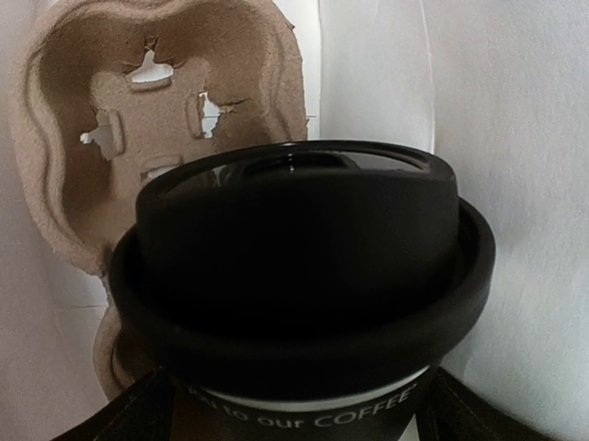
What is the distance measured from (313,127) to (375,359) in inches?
5.09

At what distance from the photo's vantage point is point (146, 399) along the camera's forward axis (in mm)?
75

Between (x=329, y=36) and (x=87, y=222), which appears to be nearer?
(x=87, y=222)

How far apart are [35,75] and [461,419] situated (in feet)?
0.533

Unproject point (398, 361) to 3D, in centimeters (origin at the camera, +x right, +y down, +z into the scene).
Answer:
(2.0, 2.5, 5.0)

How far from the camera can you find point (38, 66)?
0.074 metres

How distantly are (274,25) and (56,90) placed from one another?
0.082 m

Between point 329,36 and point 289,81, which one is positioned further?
point 329,36

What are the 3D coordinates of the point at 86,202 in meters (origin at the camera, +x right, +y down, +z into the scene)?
(-0.076, -0.007, 0.103)

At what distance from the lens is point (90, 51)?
0.091m

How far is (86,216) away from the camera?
0.335 ft

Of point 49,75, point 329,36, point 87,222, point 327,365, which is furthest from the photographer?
point 329,36

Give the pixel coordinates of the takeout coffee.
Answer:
(294, 266)

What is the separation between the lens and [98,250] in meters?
0.099

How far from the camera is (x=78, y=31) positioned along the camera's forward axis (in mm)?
79

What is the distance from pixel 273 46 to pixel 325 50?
57mm

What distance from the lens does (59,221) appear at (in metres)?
0.089

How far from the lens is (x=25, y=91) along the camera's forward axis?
0.240 feet
